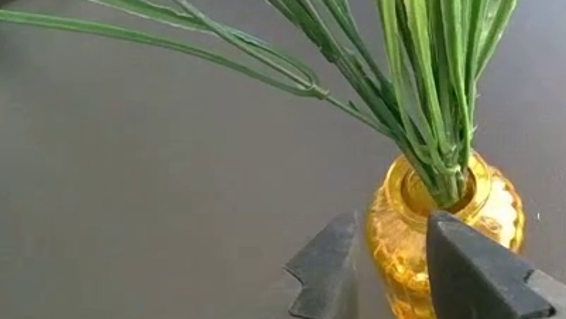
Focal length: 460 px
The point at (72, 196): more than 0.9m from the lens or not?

no

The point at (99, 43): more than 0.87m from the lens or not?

no

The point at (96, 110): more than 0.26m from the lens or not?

yes

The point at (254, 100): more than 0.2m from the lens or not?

yes

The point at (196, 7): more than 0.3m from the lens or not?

yes

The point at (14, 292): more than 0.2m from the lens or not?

yes

